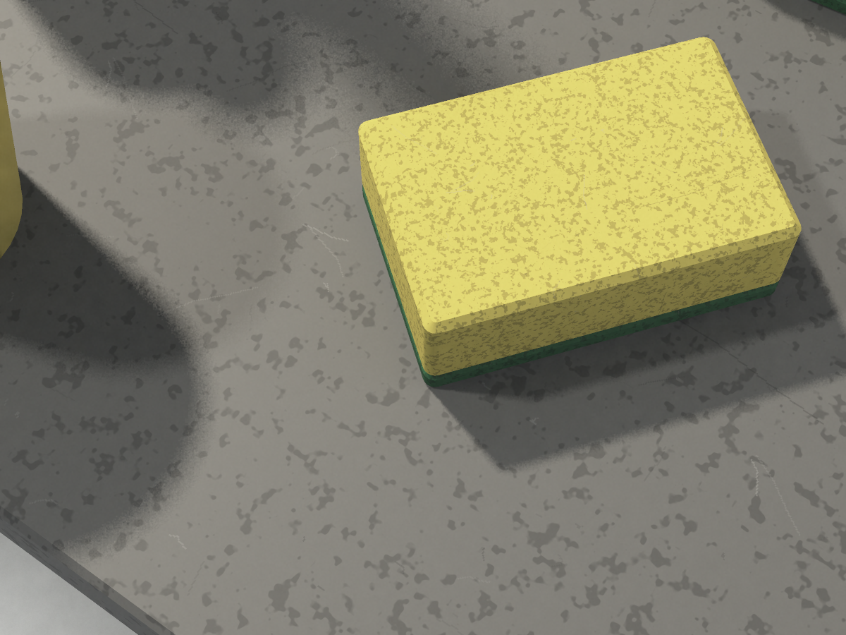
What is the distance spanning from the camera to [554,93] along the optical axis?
0.396m

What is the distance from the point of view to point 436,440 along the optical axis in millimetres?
389

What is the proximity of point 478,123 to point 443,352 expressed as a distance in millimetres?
60

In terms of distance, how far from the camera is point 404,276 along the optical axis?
378mm

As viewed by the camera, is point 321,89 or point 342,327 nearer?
point 342,327

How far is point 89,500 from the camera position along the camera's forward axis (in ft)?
1.254

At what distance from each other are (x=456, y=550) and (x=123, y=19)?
18.6cm

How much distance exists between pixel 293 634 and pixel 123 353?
0.087 metres

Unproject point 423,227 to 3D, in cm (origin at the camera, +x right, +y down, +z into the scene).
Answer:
(0.0, -2.2, 37.8)

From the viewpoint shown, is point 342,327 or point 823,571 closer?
point 823,571

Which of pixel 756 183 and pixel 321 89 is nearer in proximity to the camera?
pixel 756 183

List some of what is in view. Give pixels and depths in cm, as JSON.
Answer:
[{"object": "sponge", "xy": [574, 209], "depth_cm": 38.0}]

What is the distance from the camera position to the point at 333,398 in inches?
15.54

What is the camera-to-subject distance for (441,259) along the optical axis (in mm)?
374

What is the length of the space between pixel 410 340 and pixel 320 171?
5.8 cm

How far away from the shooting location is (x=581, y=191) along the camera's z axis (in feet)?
1.255

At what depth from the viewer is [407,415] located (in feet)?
1.288

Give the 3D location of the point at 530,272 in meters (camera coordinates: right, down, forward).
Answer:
(0.026, -0.011, 0.372)
